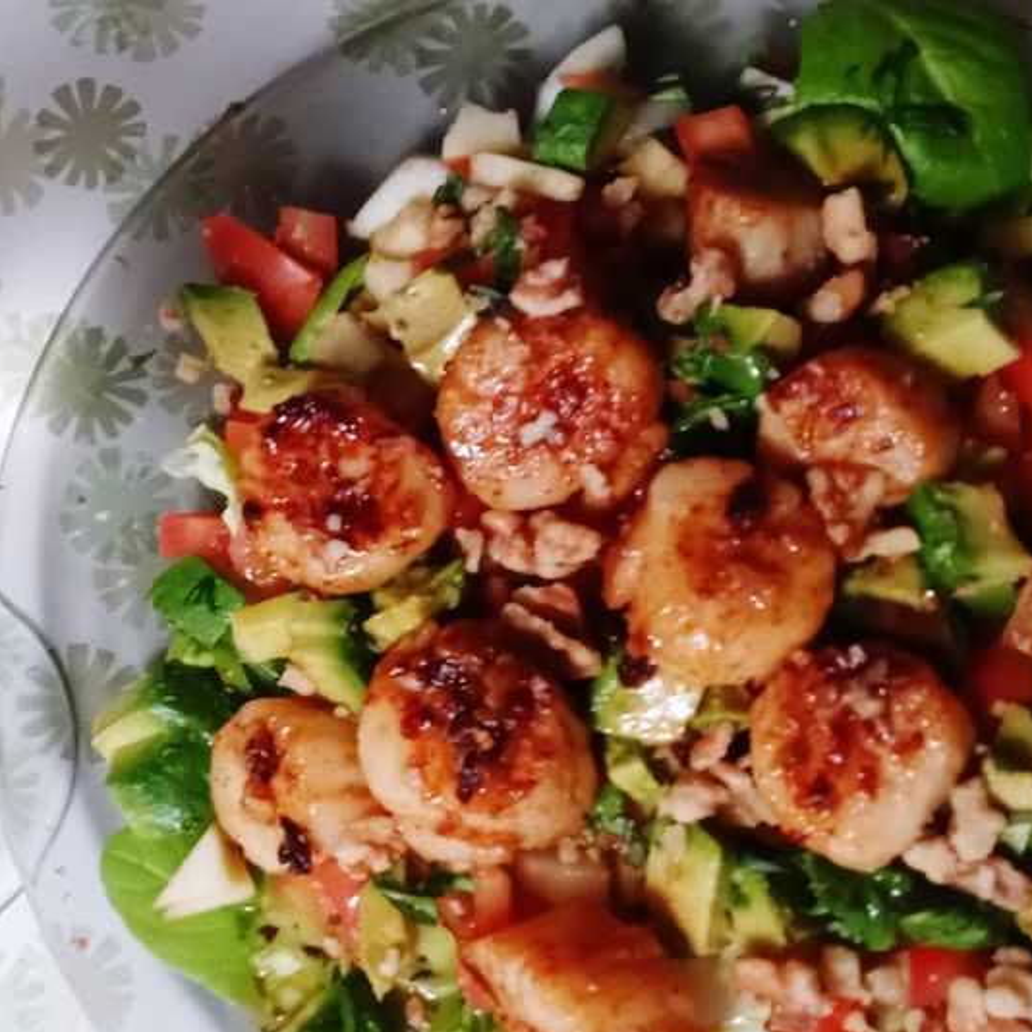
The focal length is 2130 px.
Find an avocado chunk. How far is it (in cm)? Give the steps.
Pixel: (242, 344)
Opposite edges: (190, 283), (288, 397)
Span in the image = √((288 − 190)² + (397 − 283)²) = 150 px
True span ≈ 2.7 cm
Depth = focal length × true span / span in the image = 2130 × 2.7 / 150 = 38.3 cm
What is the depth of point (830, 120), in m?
0.363
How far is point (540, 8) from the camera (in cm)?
39.0
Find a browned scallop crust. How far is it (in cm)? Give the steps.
Pixel: (474, 745)
Opposite edges: (395, 646), (553, 841)
Span in the image = √((553 − 395)² + (841 − 646)²) = 251 px
True span ≈ 4.1 cm
Depth = focal length × true span / span in the image = 2130 × 4.1 / 251 = 34.8 cm
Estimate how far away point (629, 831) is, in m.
0.362
